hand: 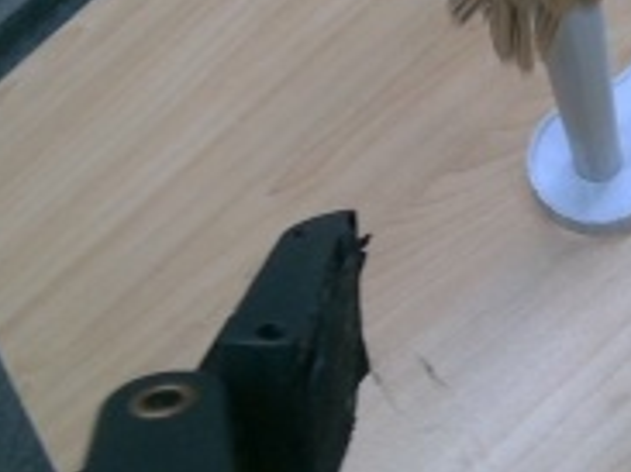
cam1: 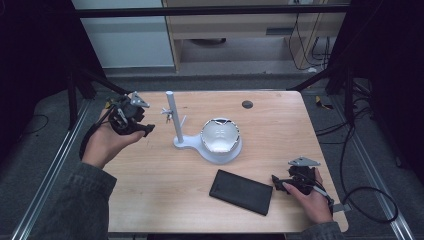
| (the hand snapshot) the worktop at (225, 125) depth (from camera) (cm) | 39.6 |
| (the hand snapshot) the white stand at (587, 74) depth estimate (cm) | 22.0 |
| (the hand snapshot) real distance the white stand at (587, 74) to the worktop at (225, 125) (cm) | 21.7 |
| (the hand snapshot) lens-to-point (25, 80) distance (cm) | 46.4 |
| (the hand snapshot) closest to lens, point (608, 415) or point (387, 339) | point (608, 415) |
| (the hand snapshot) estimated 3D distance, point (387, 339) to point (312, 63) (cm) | 14.9 |
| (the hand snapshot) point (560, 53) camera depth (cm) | 20.9 |
